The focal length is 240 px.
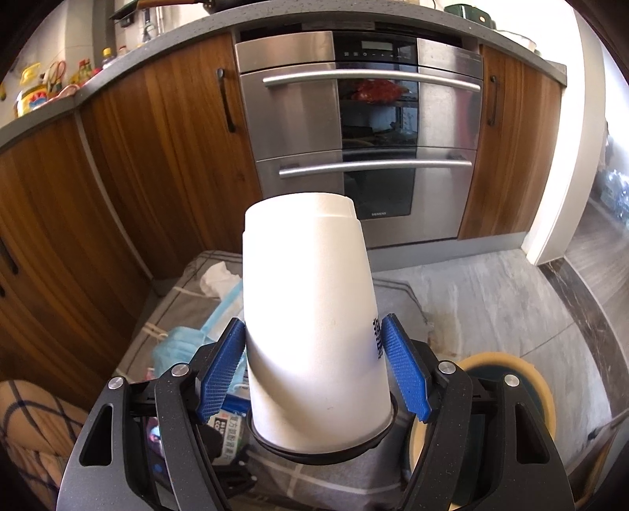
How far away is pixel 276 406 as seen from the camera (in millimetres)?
93

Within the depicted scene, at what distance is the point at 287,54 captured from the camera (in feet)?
1.17

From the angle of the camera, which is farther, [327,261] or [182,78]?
[182,78]

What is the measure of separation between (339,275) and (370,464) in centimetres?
29.7

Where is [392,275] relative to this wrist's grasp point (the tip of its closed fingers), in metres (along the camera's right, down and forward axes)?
(0.260, 0.015, 0.660)

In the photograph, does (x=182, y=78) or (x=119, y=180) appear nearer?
(x=182, y=78)

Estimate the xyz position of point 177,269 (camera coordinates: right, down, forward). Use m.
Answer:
(-0.457, 0.031, 0.713)

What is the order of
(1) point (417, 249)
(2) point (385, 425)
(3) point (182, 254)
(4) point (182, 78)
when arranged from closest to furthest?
1. (2) point (385, 425)
2. (4) point (182, 78)
3. (3) point (182, 254)
4. (1) point (417, 249)

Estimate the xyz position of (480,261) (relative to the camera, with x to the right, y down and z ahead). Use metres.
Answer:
(0.645, 0.006, 0.782)

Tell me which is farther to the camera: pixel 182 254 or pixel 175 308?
pixel 182 254

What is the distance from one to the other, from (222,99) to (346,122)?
0.27m

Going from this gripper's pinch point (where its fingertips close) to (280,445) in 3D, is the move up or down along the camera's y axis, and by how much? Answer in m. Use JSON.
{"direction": "down", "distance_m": 0.049}

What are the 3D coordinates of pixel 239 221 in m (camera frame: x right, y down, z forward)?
(-0.203, -0.103, 0.622)

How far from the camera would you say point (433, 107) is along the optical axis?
444mm

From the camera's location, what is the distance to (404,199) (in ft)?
2.02

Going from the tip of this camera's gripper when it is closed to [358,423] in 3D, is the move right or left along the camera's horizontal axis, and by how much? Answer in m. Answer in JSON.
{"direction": "right", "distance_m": 0.018}

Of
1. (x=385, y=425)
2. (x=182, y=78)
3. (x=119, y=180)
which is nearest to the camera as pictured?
(x=385, y=425)

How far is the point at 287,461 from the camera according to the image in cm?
24.0

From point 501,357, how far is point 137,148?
2.841ft

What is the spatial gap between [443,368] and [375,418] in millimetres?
47

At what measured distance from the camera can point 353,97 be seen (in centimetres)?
43.2

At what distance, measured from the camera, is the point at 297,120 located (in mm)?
461

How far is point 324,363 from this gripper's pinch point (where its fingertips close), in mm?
37

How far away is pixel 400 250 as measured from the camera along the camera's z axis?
2.456 feet

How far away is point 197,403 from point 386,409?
0.292 ft

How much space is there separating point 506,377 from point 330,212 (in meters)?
0.10

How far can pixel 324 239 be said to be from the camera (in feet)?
0.34
